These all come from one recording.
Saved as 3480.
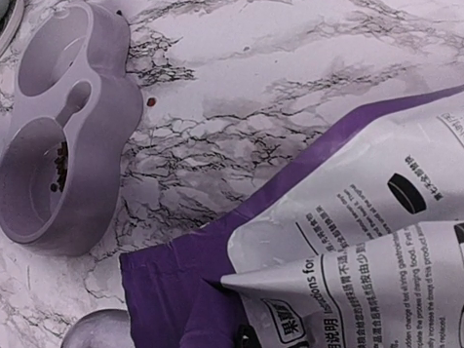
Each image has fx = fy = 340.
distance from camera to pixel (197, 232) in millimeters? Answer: 147 millimeters
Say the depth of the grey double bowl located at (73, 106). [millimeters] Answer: 301 millimeters
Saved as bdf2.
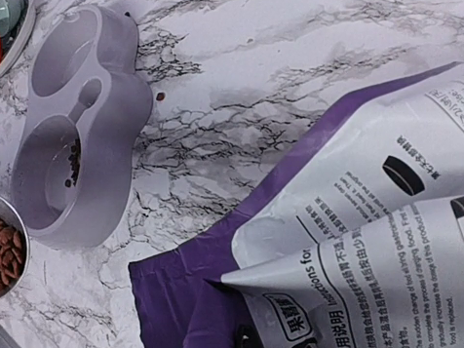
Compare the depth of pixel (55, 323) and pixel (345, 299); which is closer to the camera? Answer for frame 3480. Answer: Pixel (345, 299)
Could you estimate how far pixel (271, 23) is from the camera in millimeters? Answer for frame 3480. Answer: 298 millimeters
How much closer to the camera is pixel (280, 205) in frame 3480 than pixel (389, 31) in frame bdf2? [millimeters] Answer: 120 millimeters
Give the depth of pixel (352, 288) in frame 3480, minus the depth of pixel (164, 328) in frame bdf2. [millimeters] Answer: -26 millimeters
